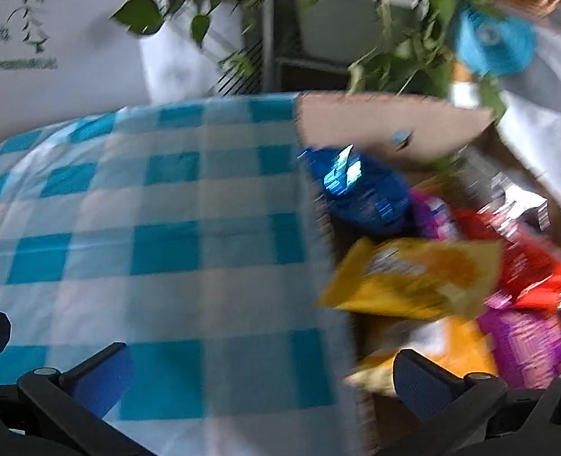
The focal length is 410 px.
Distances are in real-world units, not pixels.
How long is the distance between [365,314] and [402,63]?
30.3 cm

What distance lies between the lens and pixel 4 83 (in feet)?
1.782

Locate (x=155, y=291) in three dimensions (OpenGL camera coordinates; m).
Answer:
(-0.090, -0.046, -0.288)

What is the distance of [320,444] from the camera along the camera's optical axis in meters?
0.219

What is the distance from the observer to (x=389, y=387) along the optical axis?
0.170 meters

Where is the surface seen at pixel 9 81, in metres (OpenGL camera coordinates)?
(-0.433, 0.241, -0.535)

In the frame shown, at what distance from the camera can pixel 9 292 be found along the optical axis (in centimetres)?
28.1

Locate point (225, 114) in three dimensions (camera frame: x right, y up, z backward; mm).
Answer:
(-66, 135, -481)

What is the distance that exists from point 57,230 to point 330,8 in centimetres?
53.8

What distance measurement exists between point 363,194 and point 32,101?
22.13 inches

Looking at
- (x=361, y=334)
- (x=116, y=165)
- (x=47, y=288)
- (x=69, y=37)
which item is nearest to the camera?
(x=361, y=334)

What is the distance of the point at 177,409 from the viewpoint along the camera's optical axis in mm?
231

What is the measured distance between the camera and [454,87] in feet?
1.466

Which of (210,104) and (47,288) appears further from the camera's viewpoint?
(210,104)

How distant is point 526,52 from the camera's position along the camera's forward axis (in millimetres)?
395

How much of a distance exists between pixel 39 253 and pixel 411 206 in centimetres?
30.0

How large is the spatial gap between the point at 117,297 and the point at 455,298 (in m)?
0.228

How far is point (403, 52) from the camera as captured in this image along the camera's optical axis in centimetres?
41.1

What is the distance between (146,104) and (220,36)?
19.8cm

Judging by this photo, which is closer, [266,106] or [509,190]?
[509,190]

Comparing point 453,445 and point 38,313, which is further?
point 38,313

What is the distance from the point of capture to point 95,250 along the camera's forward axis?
12.36 inches

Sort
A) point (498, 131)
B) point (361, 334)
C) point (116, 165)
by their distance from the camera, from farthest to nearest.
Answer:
point (116, 165) → point (498, 131) → point (361, 334)
